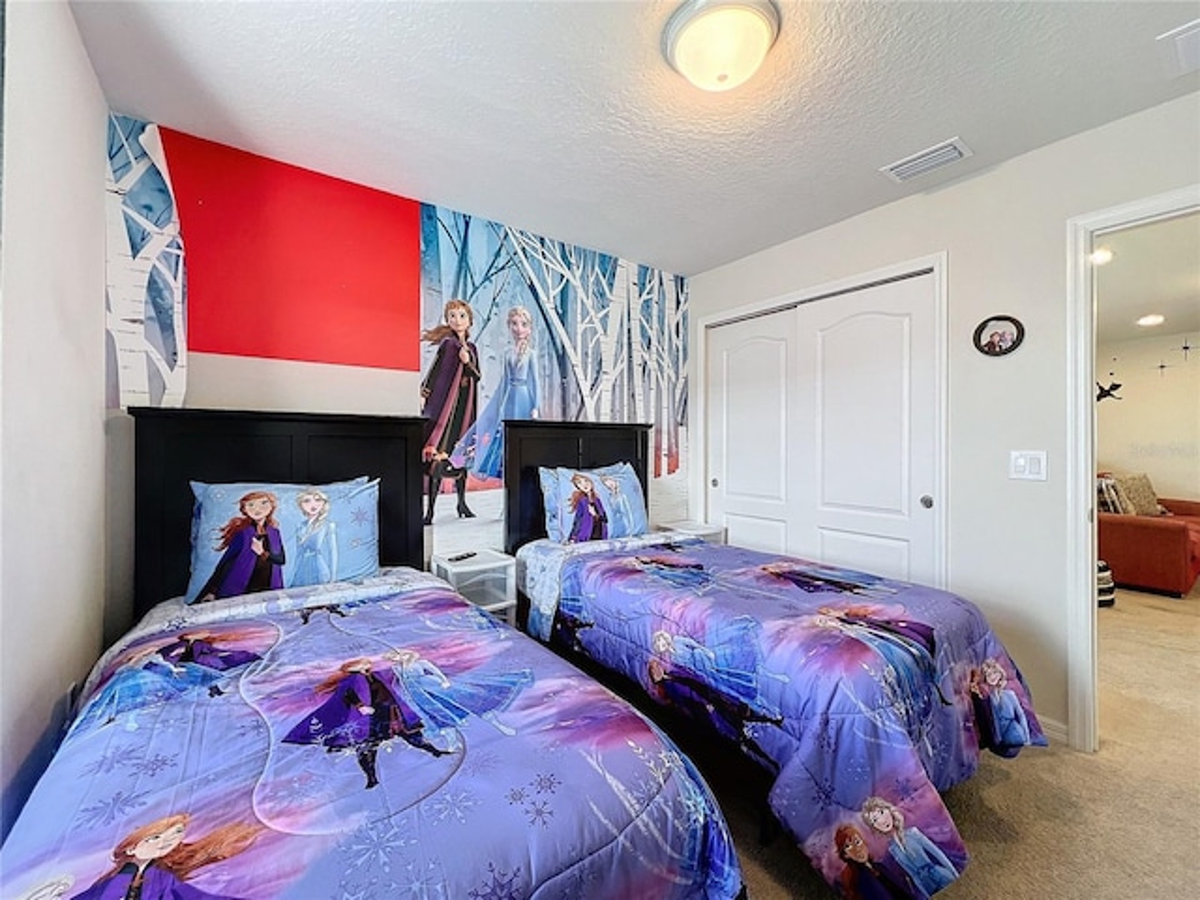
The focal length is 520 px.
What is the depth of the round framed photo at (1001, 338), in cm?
226.4
